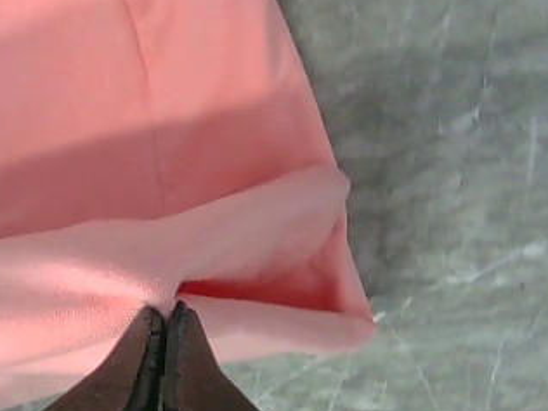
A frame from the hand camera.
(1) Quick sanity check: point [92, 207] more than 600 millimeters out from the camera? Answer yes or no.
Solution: no
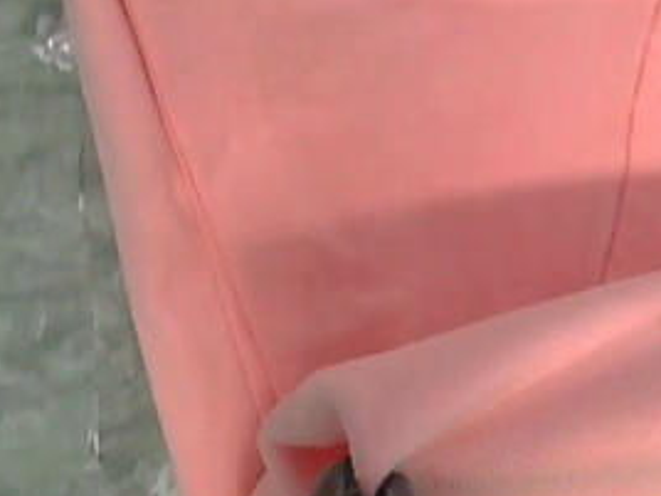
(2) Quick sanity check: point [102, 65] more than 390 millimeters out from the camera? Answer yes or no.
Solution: no
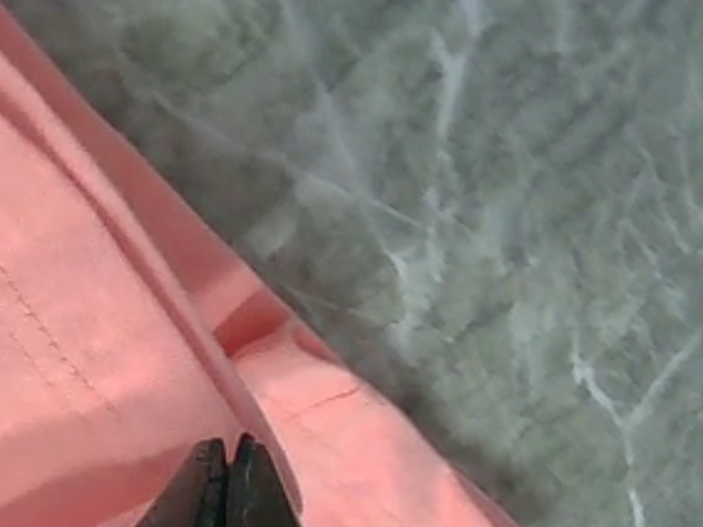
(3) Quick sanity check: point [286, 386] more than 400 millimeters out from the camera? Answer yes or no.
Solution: no
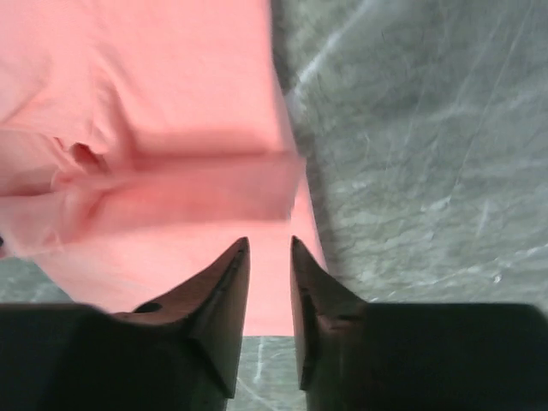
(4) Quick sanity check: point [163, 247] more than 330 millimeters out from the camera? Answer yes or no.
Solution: no
